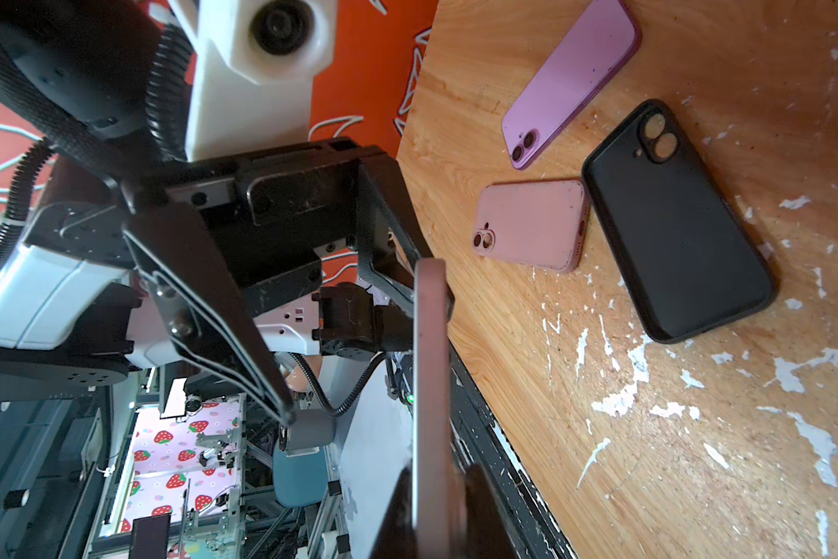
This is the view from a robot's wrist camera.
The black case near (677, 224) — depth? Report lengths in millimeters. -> Roughly 240 mm.
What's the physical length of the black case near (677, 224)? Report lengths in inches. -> Roughly 6.0 in.
